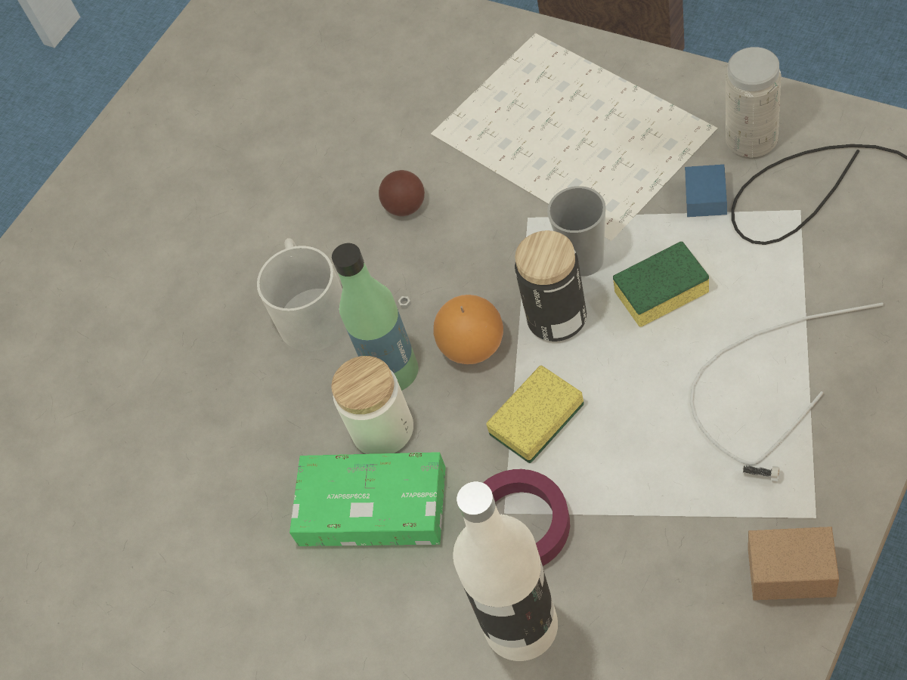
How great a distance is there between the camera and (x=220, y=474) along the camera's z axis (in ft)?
5.016

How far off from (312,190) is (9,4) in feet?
6.816

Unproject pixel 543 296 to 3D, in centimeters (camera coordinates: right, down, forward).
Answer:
(9.7, -4.7, 146.3)

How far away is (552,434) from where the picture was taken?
147.2cm

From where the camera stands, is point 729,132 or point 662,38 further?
point 662,38

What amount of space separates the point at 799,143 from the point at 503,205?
0.365 meters

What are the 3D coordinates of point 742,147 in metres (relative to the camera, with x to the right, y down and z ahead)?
(0.347, -0.231, 1.621)

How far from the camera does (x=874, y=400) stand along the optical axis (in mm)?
1441

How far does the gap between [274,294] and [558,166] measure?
38.6 centimetres

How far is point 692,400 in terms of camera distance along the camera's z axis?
147.2cm

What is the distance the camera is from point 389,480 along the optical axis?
1446mm

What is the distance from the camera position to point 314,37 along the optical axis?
1.876 metres

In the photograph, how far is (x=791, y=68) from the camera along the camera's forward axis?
114.21 inches

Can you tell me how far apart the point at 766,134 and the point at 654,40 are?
53.65 inches

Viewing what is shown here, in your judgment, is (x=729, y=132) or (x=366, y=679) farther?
(x=729, y=132)

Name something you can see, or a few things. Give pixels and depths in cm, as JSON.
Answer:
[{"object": "jar", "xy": [550, 285], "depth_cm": 145.1}, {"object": "ball", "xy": [401, 193], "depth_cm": 163.7}]

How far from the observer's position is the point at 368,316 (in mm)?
1423

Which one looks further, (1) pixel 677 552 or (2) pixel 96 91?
(2) pixel 96 91
